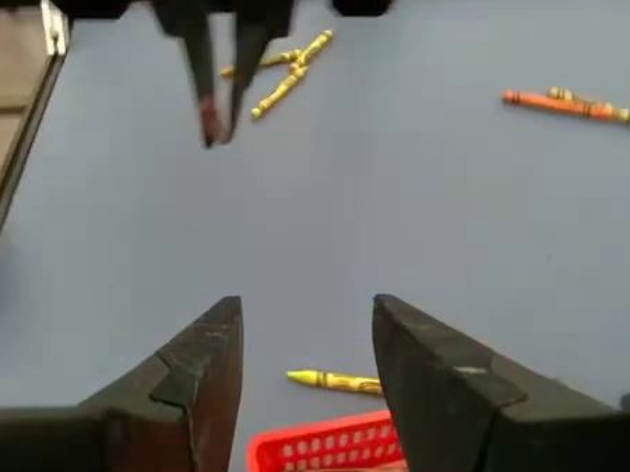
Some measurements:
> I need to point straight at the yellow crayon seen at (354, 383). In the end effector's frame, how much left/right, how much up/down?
Right by 4.4 cm and down by 11.7 cm
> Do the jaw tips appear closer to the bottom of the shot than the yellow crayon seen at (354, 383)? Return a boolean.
False
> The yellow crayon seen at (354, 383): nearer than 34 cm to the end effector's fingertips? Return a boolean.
True
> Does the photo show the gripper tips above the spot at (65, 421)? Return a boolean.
True
